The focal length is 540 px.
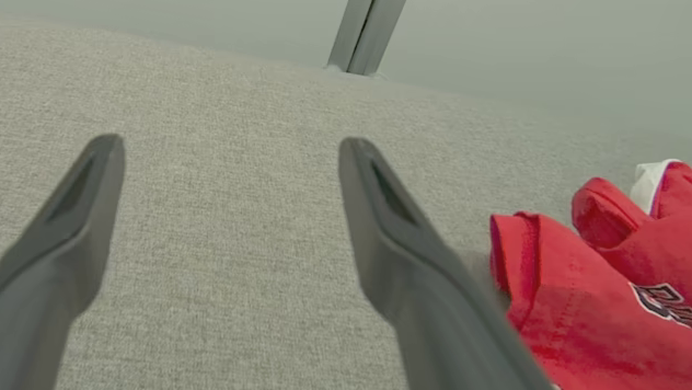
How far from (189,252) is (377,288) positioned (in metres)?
0.163

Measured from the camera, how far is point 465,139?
41.3cm

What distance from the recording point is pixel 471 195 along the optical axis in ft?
1.148

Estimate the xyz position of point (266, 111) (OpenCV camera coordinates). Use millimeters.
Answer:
(-52, -56, 355)

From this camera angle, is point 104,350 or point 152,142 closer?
point 104,350

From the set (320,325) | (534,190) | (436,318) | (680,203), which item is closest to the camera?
(436,318)

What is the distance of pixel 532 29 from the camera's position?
0.798 m

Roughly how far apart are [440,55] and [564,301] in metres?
0.601

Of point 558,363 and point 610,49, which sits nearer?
point 558,363

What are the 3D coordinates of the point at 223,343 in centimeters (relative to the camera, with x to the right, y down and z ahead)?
(-4.8, 5.9, 21.4)

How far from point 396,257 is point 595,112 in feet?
2.975

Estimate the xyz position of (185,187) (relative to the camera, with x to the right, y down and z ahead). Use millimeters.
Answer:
(-82, -3, 268)

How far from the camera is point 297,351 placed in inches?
8.82

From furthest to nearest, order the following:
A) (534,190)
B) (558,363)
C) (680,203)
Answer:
(534,190) → (680,203) → (558,363)

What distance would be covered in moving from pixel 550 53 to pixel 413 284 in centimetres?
82.2

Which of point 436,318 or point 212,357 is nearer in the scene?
point 436,318

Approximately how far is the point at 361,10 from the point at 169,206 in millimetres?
557

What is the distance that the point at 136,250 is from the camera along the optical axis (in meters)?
0.228

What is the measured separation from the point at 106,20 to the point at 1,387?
71.1cm

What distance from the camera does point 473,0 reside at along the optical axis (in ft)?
2.470

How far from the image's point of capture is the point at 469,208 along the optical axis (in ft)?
1.107

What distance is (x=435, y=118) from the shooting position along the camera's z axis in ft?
1.412

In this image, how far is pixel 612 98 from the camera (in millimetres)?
900
